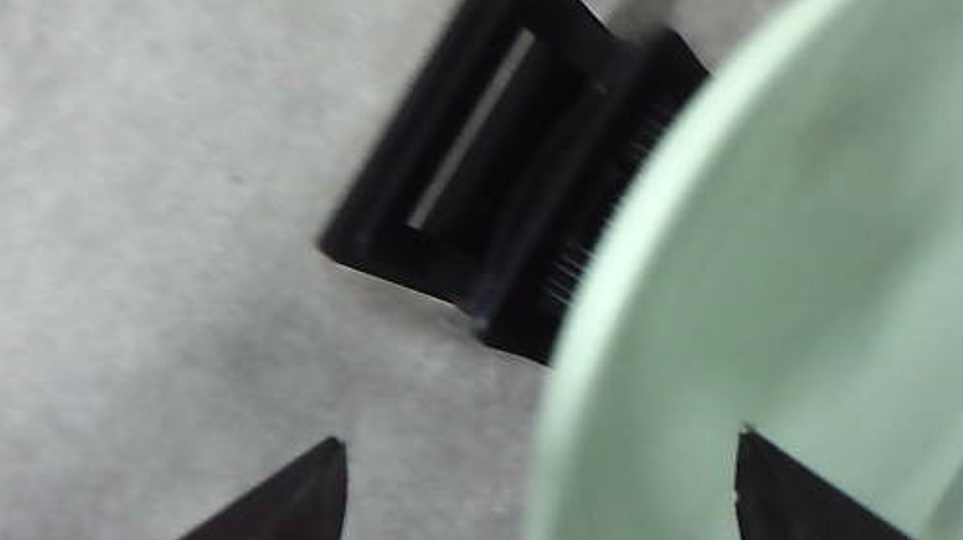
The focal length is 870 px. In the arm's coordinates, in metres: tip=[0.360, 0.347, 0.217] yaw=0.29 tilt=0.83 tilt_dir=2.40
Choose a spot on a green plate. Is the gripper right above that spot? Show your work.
Green plate: pixel (871, 257)
Going straight down, the gripper lands at: (543, 464)
Error right in the picture ≈ 0.040 m
Error up in the picture ≈ 0.042 m
Picture right, in the arm's axes = (cos(yaw), sin(yaw)) = (cos(0.29), sin(0.29)) = (0.958, 0.286)
Picture up, in the arm's axes = (-sin(yaw), cos(yaw)) = (-0.286, 0.958)
Move = error right × picture right + error up × picture up = 0.040 × (0.958, 0.286) + 0.042 × (-0.286, 0.958) = (0.026, 0.052) m
Target = tip + move = (0.360, 0.347) + (0.026, 0.052) = (0.386, 0.399) m
Distance to move = √(0.026² + 0.052²) = 0.058 m
Lined up (within 0.02 m)? 0.058 ≥ 0.02, so no
